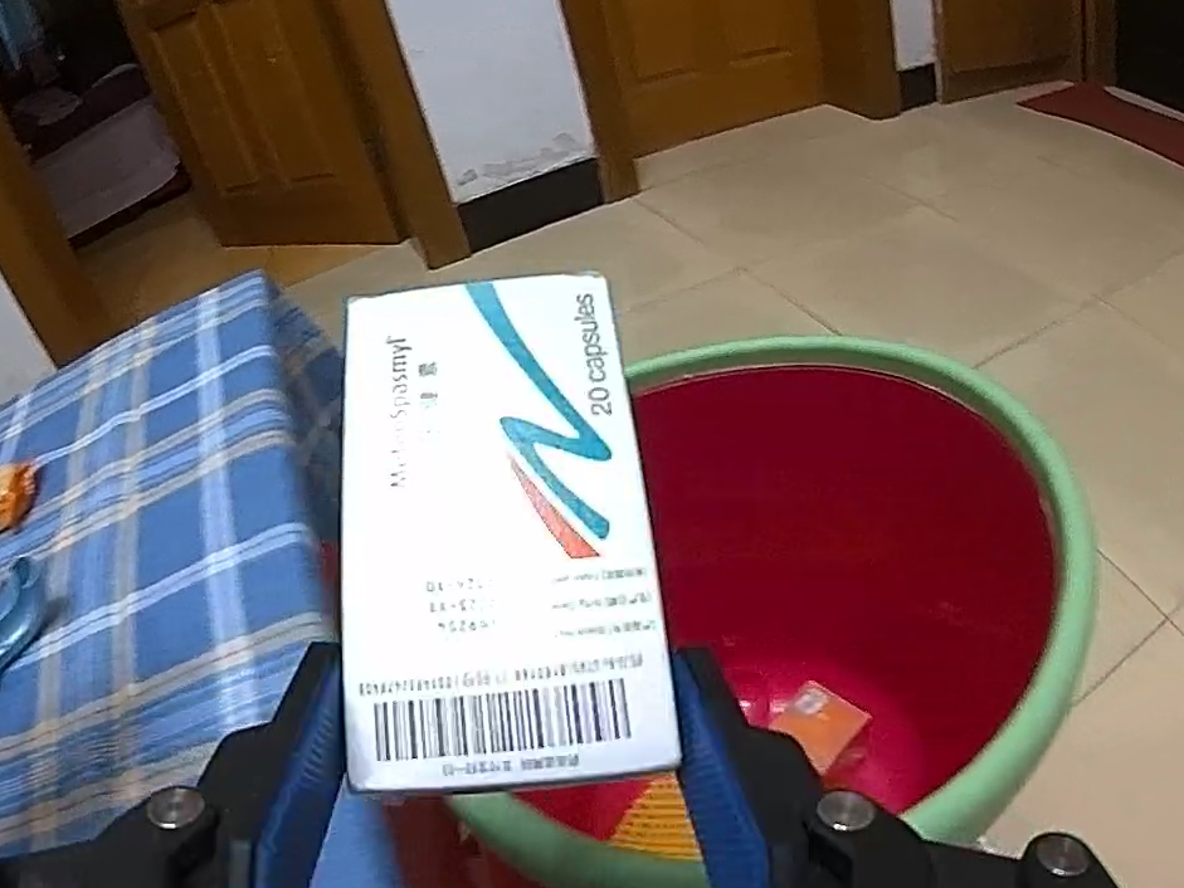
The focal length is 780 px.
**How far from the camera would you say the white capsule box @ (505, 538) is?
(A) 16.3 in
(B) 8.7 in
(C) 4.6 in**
C

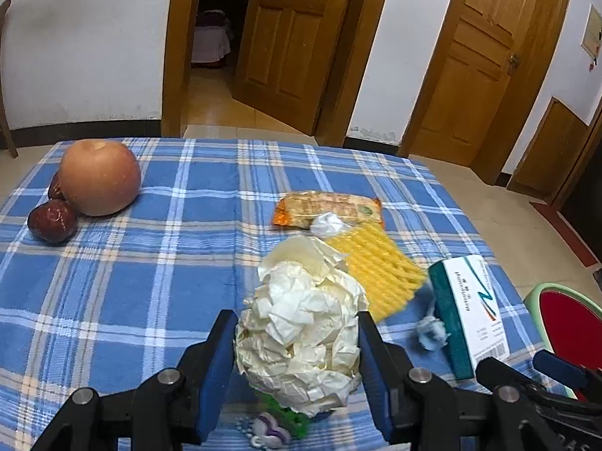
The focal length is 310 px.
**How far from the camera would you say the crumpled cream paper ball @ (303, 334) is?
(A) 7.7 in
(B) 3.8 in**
B

